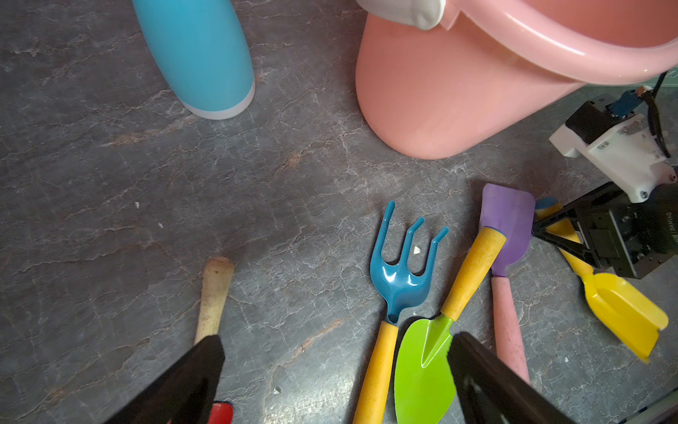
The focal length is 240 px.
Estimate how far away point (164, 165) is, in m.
0.240
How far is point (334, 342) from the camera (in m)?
0.237
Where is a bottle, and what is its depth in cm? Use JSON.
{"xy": [194, 36], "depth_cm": 17.7}
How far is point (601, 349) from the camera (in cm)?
29.1
